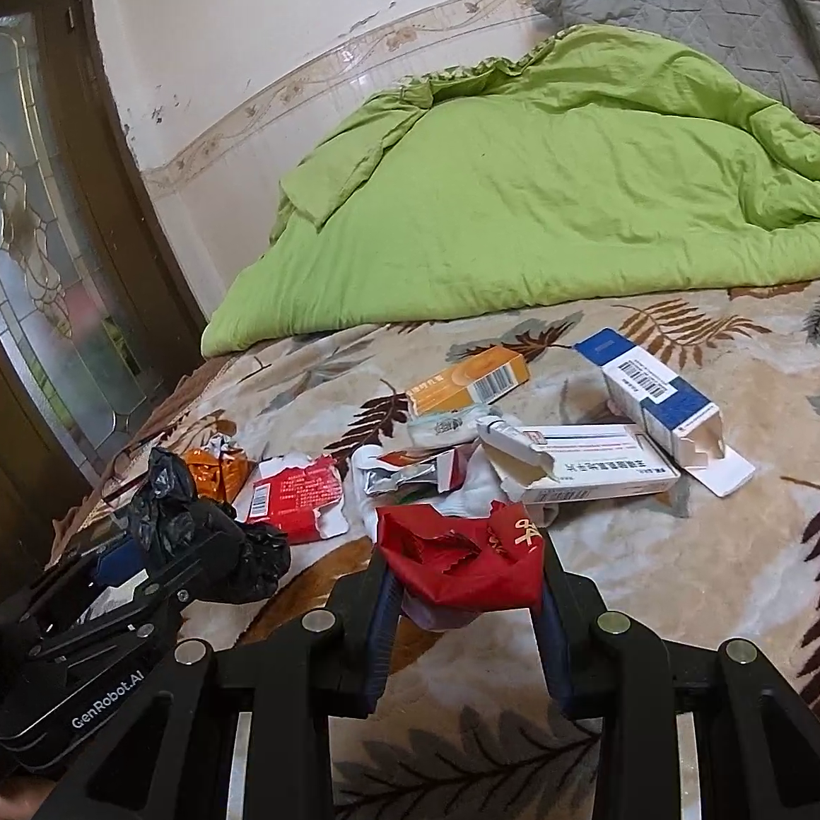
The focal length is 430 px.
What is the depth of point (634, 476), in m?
0.221
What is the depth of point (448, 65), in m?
0.685
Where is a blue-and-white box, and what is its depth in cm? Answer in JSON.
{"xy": [678, 418], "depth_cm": 22.3}
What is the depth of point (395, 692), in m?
0.179
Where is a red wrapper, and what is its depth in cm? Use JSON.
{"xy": [470, 564], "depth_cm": 10.1}
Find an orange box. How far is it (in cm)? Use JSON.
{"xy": [478, 379], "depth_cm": 35.8}
